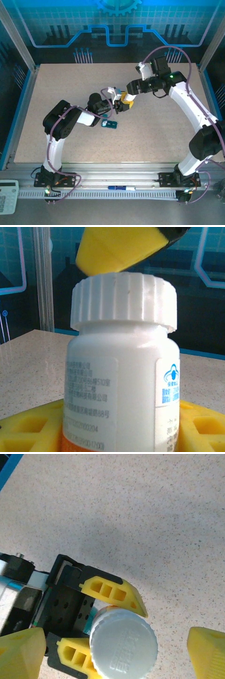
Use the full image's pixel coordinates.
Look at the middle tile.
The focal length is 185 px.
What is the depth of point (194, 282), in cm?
54.9
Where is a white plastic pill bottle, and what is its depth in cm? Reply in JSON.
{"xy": [121, 369], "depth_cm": 5.2}
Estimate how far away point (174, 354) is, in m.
0.060
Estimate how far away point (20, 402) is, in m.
0.323
